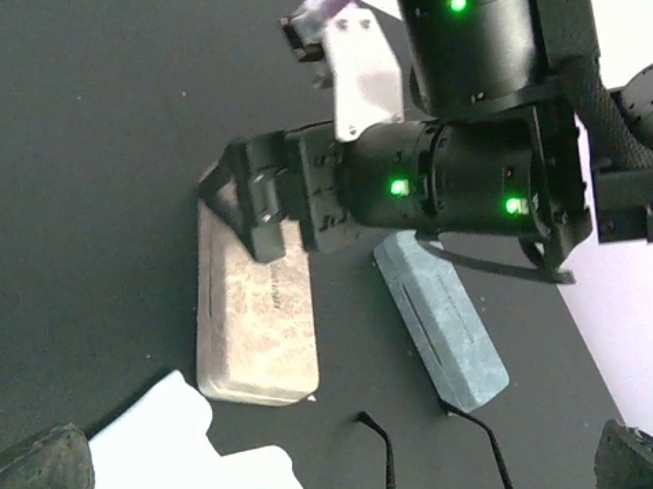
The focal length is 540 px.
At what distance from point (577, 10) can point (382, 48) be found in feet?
0.42

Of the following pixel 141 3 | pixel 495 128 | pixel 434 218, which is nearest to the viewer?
pixel 495 128

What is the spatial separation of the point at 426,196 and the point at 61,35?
274mm

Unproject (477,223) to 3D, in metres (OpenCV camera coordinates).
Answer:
(0.068, -0.009, 0.242)

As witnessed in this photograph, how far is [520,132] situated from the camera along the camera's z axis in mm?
222

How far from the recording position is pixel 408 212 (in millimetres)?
264

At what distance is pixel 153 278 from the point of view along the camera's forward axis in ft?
1.06

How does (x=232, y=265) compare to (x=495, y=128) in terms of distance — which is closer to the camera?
(x=495, y=128)

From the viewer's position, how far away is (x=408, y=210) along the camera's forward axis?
262 mm

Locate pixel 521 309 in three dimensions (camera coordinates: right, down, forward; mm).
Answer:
(229, 76, 628)

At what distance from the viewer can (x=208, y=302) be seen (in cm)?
31.8

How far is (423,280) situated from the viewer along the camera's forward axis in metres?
0.46

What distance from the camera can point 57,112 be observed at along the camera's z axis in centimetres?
33.3

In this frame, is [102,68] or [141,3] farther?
[141,3]

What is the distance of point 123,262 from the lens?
0.31 metres

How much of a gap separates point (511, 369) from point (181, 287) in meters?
0.37

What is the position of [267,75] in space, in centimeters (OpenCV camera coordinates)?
(-5.3, -15.5, 50.6)

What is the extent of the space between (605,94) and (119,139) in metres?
0.28

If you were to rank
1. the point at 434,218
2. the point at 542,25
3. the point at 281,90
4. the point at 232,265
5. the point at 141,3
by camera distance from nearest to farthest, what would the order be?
the point at 542,25
the point at 434,218
the point at 232,265
the point at 141,3
the point at 281,90

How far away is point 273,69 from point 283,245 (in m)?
0.27

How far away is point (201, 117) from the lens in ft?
1.37

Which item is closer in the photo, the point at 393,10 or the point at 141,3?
the point at 141,3

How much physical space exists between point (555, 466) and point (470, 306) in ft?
0.64
